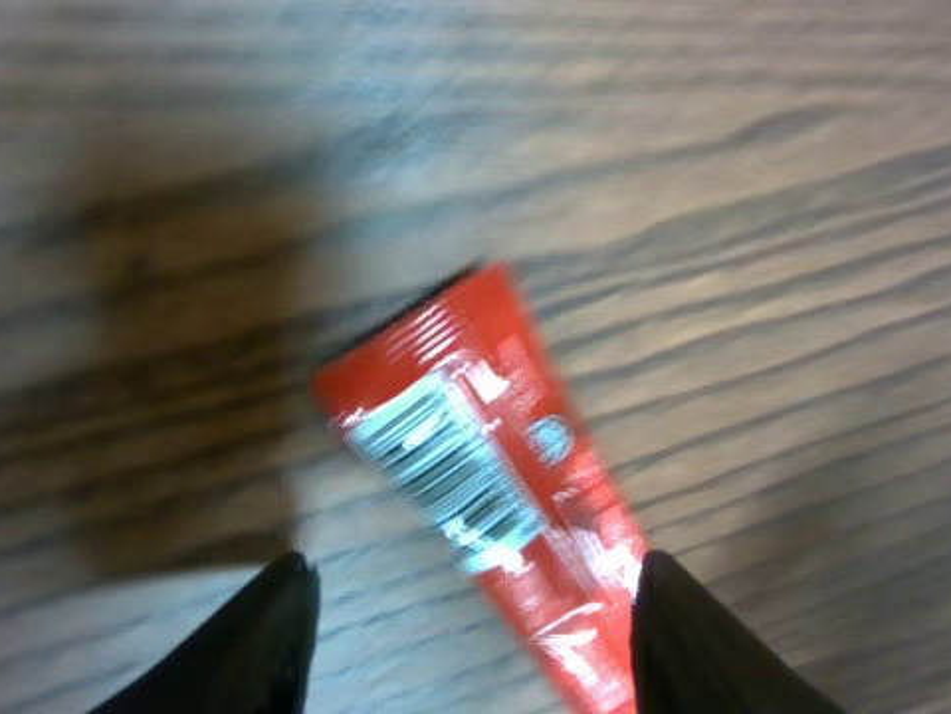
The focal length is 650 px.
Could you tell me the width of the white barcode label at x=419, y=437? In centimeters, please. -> 1.6
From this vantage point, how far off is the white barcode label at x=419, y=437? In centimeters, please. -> 10.4
